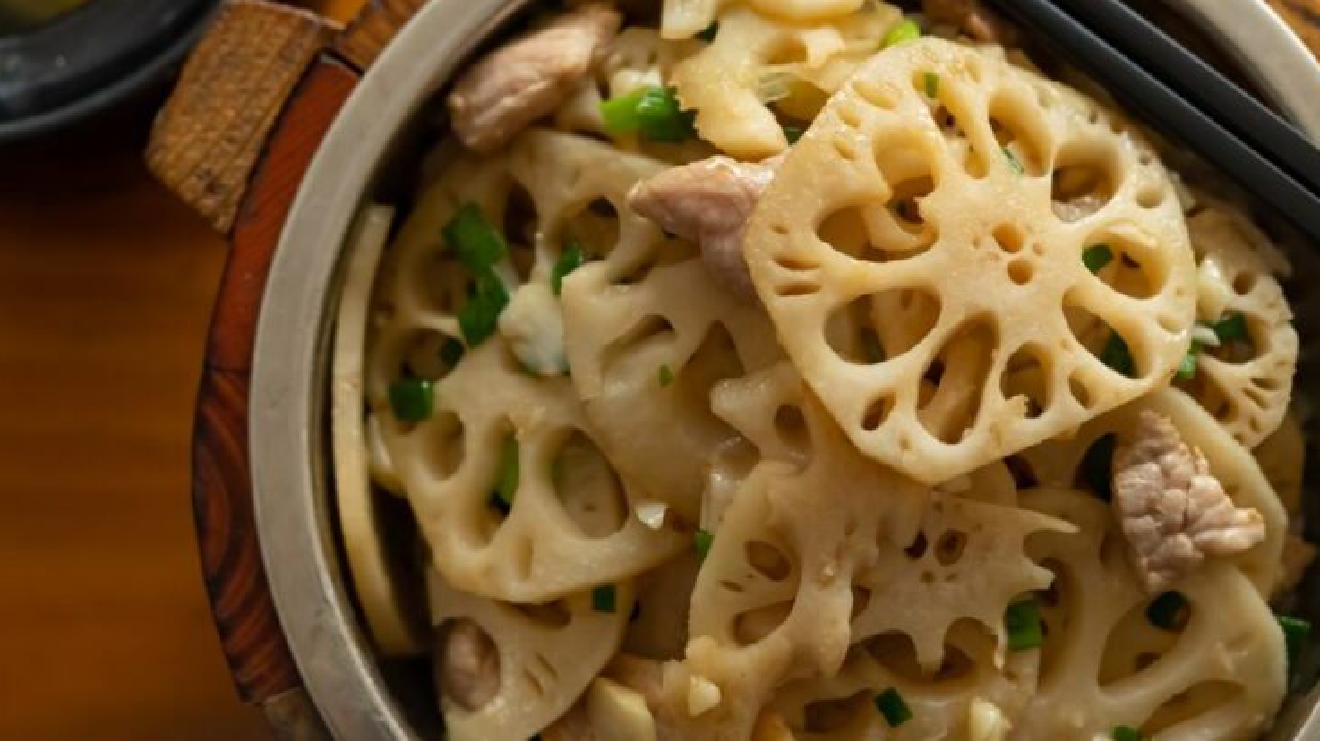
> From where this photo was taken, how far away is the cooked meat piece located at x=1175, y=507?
The camera is 37.6 cm from the cooked meat piece located at x=1175, y=507.
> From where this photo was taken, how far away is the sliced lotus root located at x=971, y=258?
The camera is 36.7 cm from the sliced lotus root located at x=971, y=258.
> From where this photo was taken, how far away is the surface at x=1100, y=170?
The camera is 40.0 cm from the surface at x=1100, y=170.
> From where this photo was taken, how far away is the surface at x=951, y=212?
The camera is 36.9 cm from the surface at x=951, y=212.
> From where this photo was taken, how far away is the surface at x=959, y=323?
The camera is 36.8 cm from the surface at x=959, y=323.
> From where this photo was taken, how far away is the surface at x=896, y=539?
The camera is 37.4 cm from the surface at x=896, y=539.
